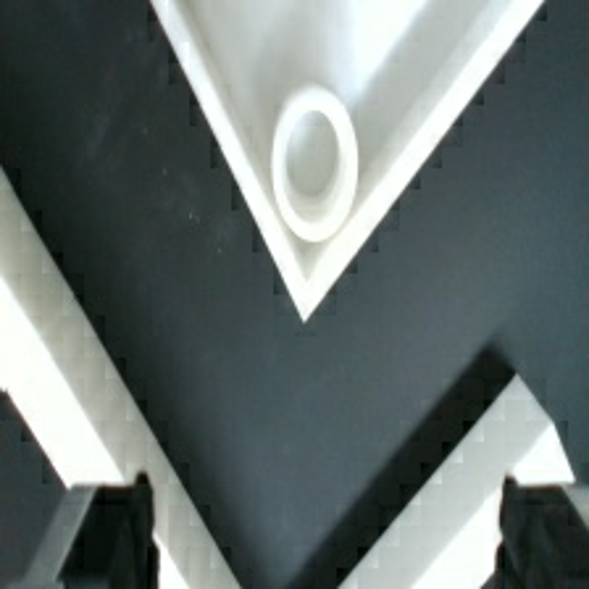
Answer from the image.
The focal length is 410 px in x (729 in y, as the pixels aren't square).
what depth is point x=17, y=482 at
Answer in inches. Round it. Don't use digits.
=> Eight inches
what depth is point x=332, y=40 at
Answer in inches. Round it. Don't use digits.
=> Seven inches
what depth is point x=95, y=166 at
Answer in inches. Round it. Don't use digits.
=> Seven inches
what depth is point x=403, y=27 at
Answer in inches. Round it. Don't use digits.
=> Seven inches
